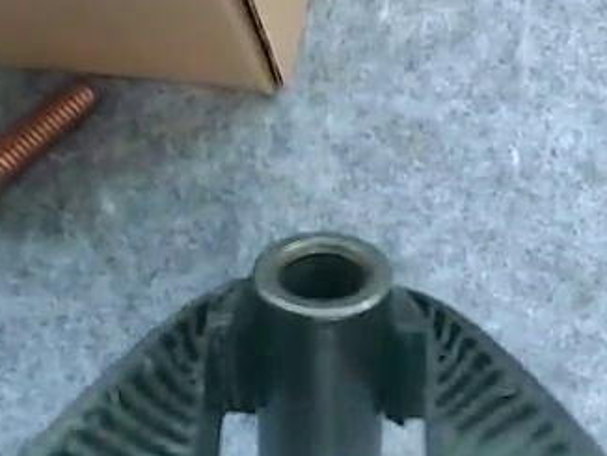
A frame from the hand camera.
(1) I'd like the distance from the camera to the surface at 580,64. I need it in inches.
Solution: It's about 7.2 inches away.
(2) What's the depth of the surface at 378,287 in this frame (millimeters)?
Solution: It's about 113 millimeters away.
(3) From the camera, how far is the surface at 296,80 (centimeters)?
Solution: Roughly 19.2 centimeters from the viewpoint.
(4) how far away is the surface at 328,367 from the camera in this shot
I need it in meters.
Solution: The camera is 0.112 meters from the surface at 328,367.
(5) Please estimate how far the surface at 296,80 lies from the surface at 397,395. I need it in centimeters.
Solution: Around 9.5 centimeters.
